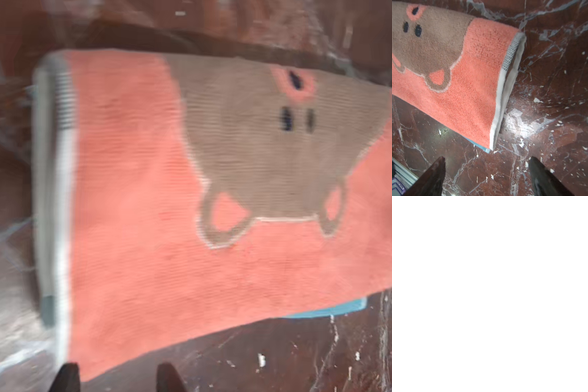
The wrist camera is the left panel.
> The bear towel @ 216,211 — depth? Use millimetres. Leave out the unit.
171
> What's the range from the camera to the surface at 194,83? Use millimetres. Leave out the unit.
148
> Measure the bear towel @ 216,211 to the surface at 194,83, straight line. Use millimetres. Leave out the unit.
57
